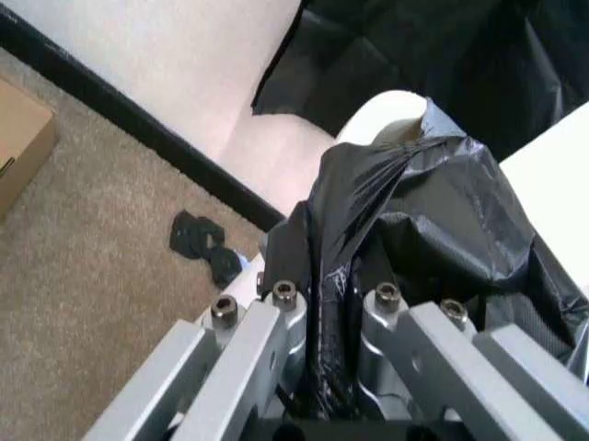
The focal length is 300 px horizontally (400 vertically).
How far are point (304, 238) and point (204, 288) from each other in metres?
0.40

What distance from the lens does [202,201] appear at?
52.7 cm

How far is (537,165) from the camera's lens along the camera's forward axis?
0.43 m

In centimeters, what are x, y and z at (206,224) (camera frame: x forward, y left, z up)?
(51.4, 14.9, -0.2)

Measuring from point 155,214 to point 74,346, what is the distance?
0.17 meters

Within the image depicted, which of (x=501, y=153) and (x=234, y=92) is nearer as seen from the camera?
(x=501, y=153)

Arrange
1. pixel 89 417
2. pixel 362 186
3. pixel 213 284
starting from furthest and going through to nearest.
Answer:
pixel 213 284 > pixel 89 417 > pixel 362 186

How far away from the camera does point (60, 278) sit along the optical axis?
1.186ft

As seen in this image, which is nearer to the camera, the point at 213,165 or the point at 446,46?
the point at 446,46

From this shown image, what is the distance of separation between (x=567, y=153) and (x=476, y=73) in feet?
0.66

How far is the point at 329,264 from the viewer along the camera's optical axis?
10.1 cm

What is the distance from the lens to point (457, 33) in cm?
33.3

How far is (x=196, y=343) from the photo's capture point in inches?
2.94

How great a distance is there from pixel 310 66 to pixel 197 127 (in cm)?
21.5

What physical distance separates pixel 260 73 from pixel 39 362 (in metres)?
0.36

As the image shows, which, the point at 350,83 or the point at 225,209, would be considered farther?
the point at 225,209

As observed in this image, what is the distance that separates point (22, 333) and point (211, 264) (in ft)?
0.78

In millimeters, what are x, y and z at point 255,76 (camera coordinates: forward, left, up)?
(407, 52, 151)

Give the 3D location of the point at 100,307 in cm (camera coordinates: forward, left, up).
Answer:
(37.8, 24.6, -8.1)

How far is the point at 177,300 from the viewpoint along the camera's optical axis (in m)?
0.44

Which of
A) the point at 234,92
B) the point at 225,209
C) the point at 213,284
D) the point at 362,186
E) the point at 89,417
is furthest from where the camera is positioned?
the point at 225,209

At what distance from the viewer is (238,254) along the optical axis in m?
0.54

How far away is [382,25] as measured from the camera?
332 mm
